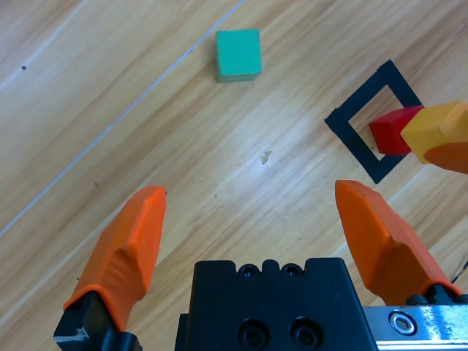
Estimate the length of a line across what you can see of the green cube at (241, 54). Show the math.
True size ~ 4.2 cm
Edge pixels: (215, 56), (261, 54)
Size in the image = sqrt((261 - 215)**2 + (56 - 54)**2) = 46 px
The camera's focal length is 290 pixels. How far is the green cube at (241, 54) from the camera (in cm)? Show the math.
Distance = focal length * true size / size in the image = 290 * 4.2 / 46 = 26.5 cm
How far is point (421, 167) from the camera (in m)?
0.35
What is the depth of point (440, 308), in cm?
7.0
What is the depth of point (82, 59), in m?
0.29
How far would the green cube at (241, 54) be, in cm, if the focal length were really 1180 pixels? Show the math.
Distance = focal length * true size / size in the image = 1180 * 4.2 / 46 = 107.7 cm
